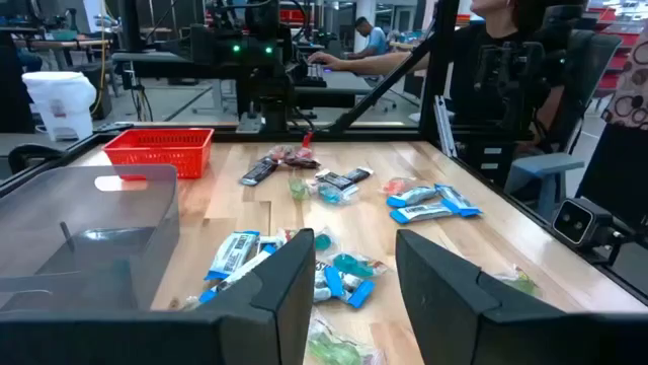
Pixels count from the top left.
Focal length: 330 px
Between the spot at (82,177) and the spot at (345,305), the object deeper in the scene is the spot at (82,177).
Between the spot at (77,17) and the spot at (363,224), the object deeper in the scene is the spot at (77,17).
Between the spot at (85,25) and the spot at (79,247), the object deeper in the scene is the spot at (85,25).
The distance between the lens and the spot at (630,282) is 34cm.
As the crow flies, the spot at (85,25) to the spot at (345,305) is 513cm.
